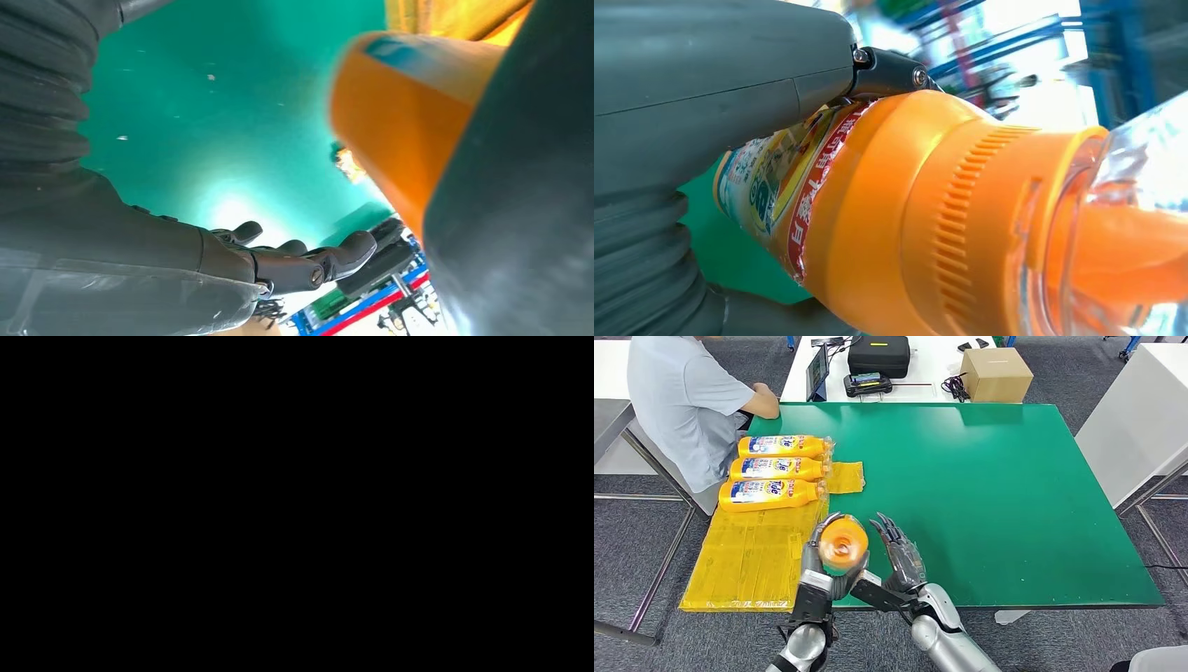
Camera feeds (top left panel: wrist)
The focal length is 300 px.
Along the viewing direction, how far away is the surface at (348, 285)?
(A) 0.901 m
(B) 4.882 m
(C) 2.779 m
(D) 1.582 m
(A)
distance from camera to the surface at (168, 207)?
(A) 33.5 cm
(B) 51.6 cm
(A)
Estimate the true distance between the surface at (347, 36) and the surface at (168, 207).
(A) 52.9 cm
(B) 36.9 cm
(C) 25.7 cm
(C)
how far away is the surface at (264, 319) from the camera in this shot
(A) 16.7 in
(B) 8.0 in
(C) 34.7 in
(C)
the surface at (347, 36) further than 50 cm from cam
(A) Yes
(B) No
(B)
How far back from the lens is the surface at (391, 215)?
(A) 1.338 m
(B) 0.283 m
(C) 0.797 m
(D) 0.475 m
(C)
